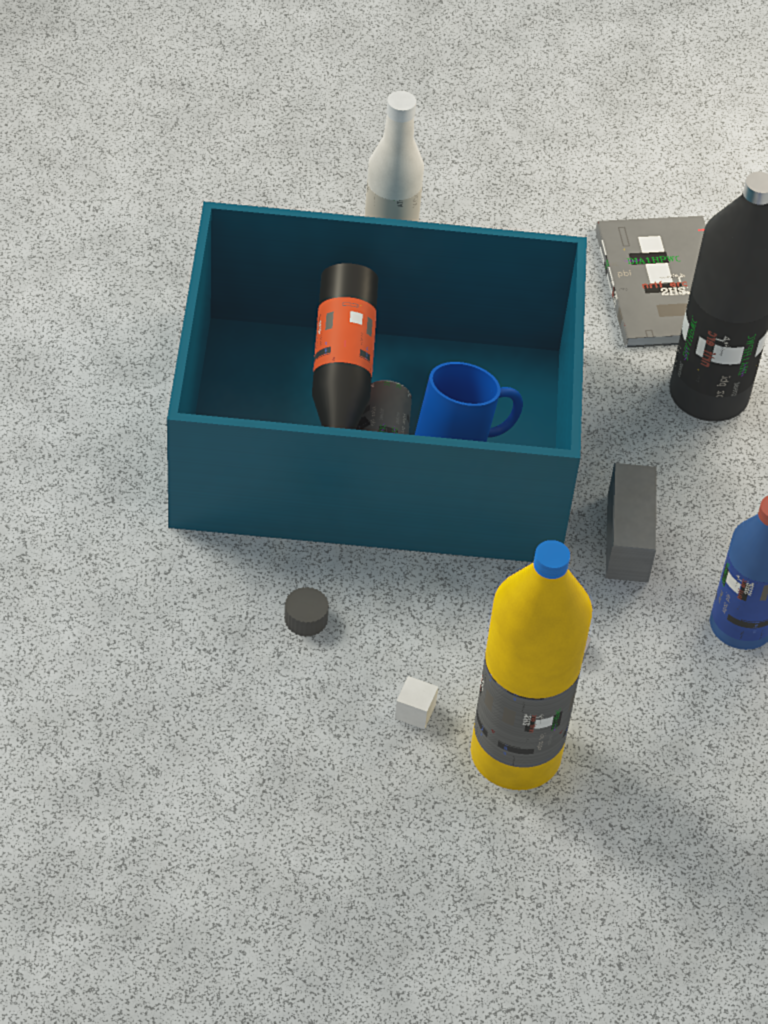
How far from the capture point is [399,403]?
8.408 feet

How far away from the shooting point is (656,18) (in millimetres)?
3047

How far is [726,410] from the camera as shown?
103.55 inches

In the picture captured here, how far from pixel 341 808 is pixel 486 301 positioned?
61.5 cm

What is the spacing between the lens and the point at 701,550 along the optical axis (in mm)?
2532

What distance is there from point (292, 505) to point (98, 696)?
27.5cm

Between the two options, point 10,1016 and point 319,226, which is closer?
point 10,1016

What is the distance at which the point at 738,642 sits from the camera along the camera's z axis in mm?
2449

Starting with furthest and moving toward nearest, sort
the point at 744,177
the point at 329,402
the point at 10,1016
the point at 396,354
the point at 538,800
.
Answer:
1. the point at 744,177
2. the point at 396,354
3. the point at 329,402
4. the point at 538,800
5. the point at 10,1016

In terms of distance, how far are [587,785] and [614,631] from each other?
18.5 cm

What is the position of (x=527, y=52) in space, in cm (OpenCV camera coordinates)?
(17.4, -55.7, 299.4)

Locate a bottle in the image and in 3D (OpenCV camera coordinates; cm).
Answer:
(396,165), at (1.3, -36.9, 262.9)

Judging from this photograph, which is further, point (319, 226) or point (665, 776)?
point (319, 226)

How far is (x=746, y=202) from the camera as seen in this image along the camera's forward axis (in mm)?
2435

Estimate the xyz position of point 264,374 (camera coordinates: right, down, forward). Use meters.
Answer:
(-0.128, -0.147, 2.642)

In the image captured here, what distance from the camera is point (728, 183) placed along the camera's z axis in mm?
2872

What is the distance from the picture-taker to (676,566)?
8.259 feet

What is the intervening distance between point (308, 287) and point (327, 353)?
0.494 ft
